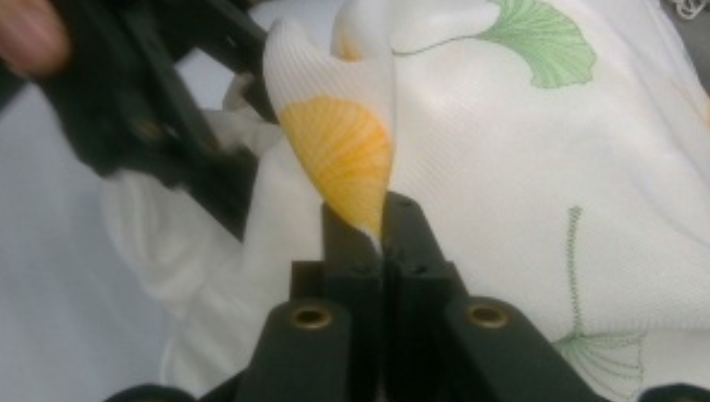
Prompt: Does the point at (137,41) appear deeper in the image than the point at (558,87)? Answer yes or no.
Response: No

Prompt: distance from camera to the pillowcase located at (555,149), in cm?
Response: 19 centimetres

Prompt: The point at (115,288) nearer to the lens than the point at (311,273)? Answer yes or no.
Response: No

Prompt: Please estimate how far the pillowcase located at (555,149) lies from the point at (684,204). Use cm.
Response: 5 centimetres

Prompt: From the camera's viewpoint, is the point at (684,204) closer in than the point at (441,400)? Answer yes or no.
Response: No

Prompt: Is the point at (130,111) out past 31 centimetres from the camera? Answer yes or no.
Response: No

